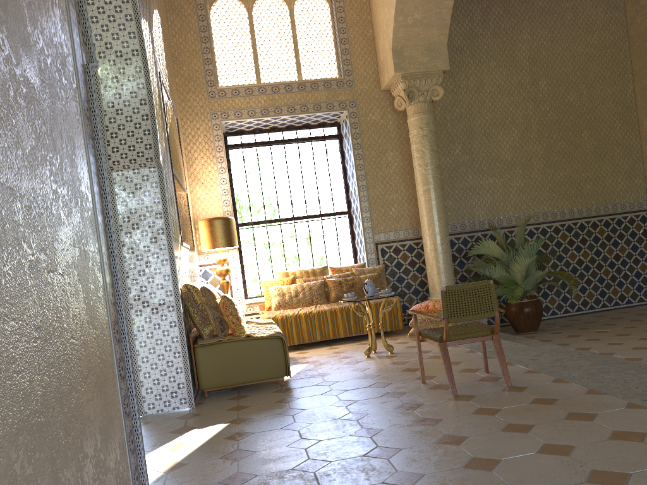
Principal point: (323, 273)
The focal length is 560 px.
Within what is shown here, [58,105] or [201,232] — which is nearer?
[58,105]

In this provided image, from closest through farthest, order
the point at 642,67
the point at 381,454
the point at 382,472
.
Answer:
the point at 382,472 → the point at 381,454 → the point at 642,67

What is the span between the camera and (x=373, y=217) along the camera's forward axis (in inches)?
497

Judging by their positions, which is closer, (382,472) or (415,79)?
(382,472)

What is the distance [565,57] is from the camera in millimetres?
13334

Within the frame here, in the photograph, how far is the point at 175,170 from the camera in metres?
9.17

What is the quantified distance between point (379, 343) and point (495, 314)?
14.8ft

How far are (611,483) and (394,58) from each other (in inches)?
389

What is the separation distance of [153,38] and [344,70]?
521 cm

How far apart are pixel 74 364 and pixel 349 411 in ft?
12.7

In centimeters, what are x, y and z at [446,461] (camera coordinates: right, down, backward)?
(94, 143, -426)

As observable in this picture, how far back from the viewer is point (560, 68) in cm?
1332

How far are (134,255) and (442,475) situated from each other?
4737 mm

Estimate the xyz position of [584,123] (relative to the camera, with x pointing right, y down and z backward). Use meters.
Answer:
(6.26, -3.60, -13.41)

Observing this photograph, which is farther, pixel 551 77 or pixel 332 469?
pixel 551 77

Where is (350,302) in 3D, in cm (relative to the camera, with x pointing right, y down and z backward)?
(55, 60, -1155)

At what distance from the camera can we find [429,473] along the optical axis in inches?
160

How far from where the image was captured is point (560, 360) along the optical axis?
719 cm

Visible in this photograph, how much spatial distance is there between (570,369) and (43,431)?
19.9ft

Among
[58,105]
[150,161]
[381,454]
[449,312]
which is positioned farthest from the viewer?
[150,161]

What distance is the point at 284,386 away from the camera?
779 cm

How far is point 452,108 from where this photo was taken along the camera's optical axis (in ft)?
42.4

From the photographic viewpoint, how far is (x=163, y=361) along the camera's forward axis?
7091 mm
